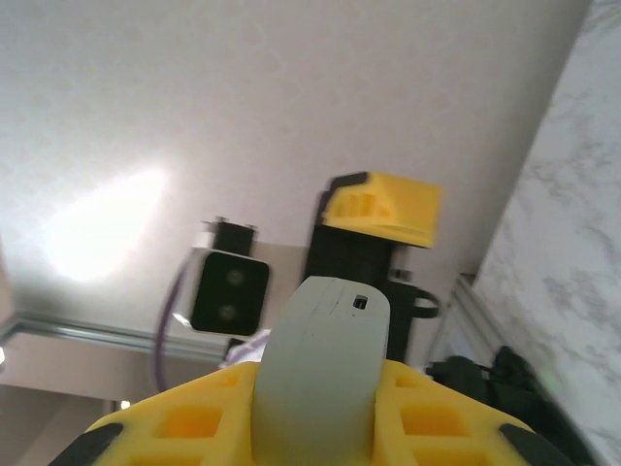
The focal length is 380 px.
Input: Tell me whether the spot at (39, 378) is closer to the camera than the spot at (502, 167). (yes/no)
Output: no
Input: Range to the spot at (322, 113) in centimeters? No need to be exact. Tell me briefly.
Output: Approximately 66 cm.
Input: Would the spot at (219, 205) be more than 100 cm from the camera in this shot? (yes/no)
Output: no
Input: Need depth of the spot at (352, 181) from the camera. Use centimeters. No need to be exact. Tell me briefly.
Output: It's roughly 19 cm from the lens.
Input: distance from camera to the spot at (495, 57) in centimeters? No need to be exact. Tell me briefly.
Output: I'd estimate 64 cm.
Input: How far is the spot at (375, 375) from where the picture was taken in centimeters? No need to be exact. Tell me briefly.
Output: 8 cm or so.
